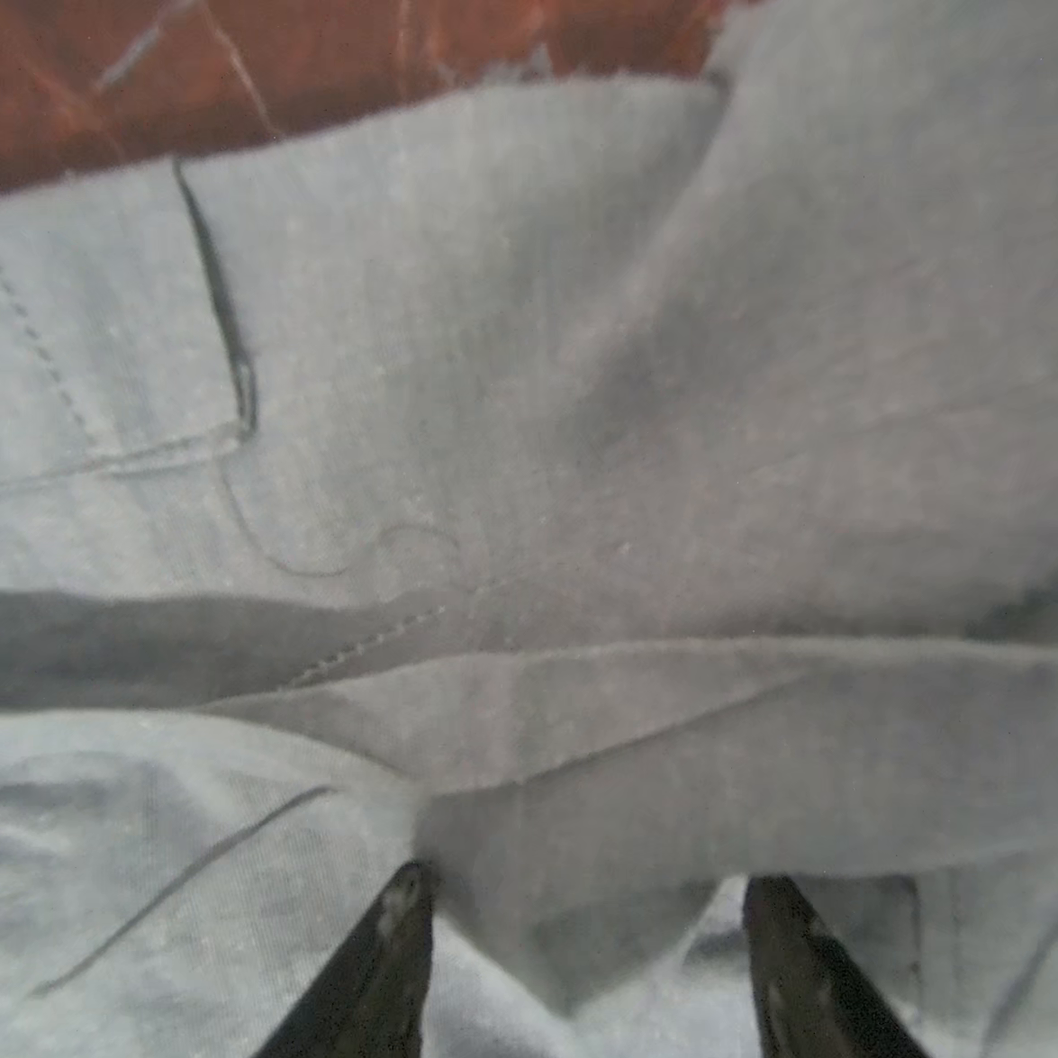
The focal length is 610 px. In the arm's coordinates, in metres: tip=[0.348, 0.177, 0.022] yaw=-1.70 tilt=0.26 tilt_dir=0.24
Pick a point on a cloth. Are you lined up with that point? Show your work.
Cloth: at (619, 492)
Where the gripper would land: (578, 868)
Error right in the picture ≈ 0.006 m
Error up in the picture ≈ 0.056 m
Picture right, in the arm's axes = (cos(yaw), sin(yaw)) = (cos(-1.70), sin(-1.70)) = (-0.129, -0.992)
Picture up, in the arm's axes = (-sin(yaw), cos(yaw)) = (0.992, -0.129)
Move = error right · picture right + error up · picture up = 0.006 · (-0.129, -0.992) + 0.056 · (0.992, -0.129) = (0.055, -0.013) m
New position = tip + move = (0.348, 0.177) + (0.055, -0.013) = (0.403, 0.164) m
Length of the move = √(0.055² + (-0.013)²) = 0.057 m
Lined up (within 0.02 m)? 0.057 ≥ 0.02, so no
